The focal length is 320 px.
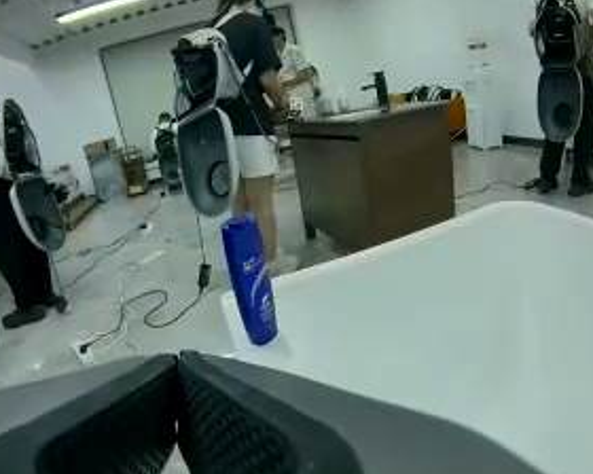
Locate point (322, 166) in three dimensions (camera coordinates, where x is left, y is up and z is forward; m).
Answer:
(-0.136, 0.341, 1.591)

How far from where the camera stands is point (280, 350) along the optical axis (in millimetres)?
446

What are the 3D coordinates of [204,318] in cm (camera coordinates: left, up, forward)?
(41.2, -39.1, 145.8)

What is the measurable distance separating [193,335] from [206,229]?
1.316m

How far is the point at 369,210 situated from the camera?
1336 millimetres

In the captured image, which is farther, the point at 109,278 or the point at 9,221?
the point at 109,278

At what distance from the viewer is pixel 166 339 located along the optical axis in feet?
4.321

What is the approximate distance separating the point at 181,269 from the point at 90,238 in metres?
1.504

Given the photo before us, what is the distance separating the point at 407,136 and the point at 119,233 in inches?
101.56

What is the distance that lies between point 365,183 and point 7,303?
2.356m

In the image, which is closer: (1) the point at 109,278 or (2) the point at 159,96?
(1) the point at 109,278

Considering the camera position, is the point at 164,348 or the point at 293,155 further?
the point at 293,155

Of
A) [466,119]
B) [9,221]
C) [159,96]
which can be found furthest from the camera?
[159,96]

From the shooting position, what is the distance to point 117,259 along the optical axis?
2.185 m

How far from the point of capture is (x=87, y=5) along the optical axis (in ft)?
8.039

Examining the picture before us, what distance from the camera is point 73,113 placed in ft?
12.293

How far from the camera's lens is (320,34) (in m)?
4.796

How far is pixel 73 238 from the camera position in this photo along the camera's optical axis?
2.767 meters

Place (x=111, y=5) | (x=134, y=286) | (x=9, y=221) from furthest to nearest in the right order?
(x=111, y=5)
(x=134, y=286)
(x=9, y=221)

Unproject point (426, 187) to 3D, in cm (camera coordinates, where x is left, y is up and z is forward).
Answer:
(-55.7, 19.8, 140.3)

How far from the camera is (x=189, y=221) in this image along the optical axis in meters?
2.814

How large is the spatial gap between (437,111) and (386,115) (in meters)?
0.260

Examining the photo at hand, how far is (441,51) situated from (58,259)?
499.4 centimetres
